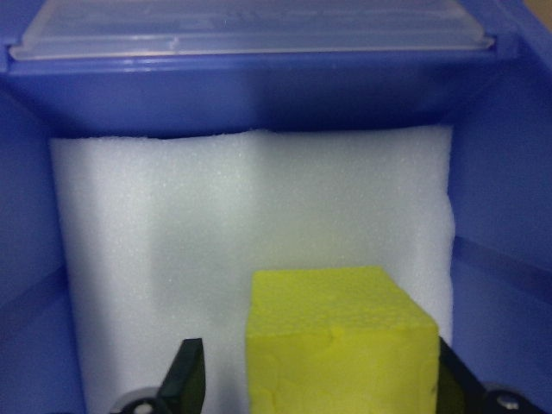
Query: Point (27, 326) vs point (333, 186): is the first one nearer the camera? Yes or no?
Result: yes
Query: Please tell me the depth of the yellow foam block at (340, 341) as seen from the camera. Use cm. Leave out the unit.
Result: 12.2
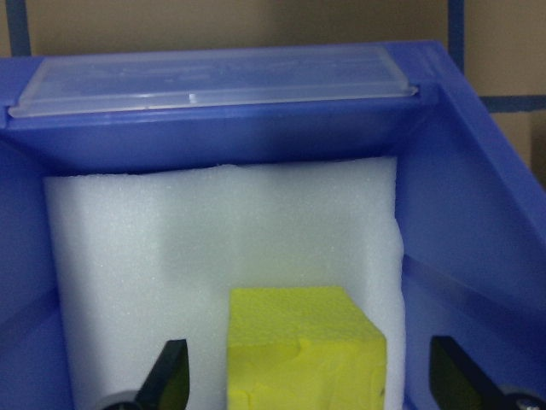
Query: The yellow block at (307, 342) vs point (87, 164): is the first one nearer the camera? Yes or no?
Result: yes
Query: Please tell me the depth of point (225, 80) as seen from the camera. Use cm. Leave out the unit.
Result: 16.0
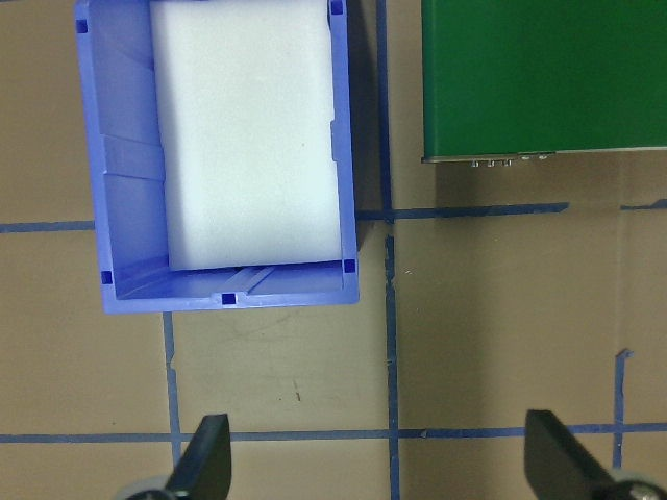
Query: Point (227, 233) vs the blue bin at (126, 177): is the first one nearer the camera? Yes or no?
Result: no
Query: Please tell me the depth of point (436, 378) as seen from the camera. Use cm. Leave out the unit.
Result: 51.7
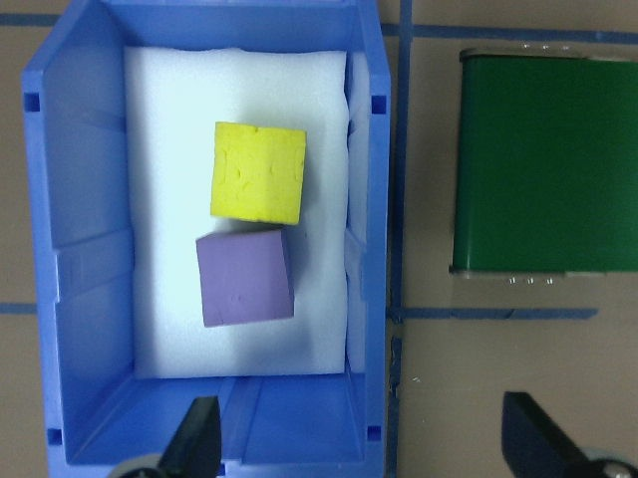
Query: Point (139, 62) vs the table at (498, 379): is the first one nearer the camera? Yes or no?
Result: yes
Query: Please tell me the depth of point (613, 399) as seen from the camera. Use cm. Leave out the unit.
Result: 42.7
